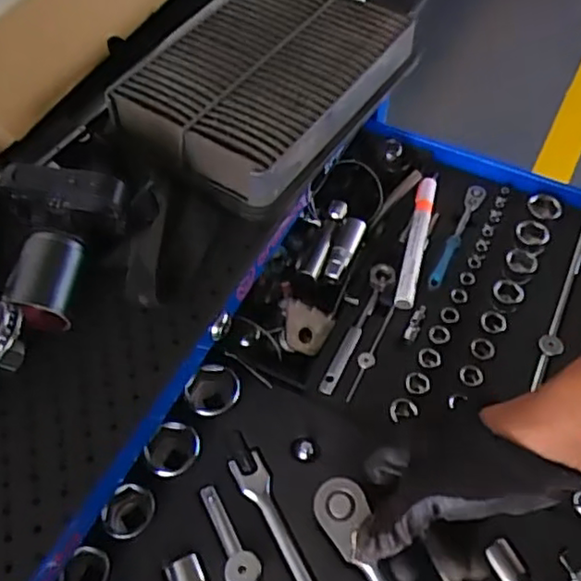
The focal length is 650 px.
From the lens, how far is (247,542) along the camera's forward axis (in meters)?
0.43

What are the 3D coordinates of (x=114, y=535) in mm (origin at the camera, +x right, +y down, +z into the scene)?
(-115, 160, 427)

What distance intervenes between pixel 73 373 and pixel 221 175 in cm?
17.4

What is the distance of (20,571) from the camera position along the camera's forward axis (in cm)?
35.0

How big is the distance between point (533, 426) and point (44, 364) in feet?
0.98

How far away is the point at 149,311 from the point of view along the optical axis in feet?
1.45

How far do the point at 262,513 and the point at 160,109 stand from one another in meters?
0.30

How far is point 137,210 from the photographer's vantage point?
445 mm

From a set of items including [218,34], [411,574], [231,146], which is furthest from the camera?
[218,34]

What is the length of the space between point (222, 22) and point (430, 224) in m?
0.25

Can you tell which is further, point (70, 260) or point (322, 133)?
point (322, 133)

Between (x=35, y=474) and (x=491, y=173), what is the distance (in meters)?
0.47

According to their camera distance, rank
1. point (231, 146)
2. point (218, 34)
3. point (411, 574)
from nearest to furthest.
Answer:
point (411, 574) → point (231, 146) → point (218, 34)

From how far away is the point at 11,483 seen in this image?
378mm

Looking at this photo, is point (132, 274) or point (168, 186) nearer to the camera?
point (132, 274)

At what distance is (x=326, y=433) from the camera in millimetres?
479

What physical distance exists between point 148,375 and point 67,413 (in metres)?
0.05

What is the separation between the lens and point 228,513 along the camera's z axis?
0.45m

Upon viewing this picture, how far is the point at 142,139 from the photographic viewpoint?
493mm

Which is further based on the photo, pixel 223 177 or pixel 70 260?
pixel 223 177

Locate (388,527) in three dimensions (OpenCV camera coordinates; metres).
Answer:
(0.058, 0.141, 0.384)

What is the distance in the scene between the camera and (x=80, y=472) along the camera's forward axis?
380mm

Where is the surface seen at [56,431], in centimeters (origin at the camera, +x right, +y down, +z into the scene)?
(-14.1, 8.5, 39.5)
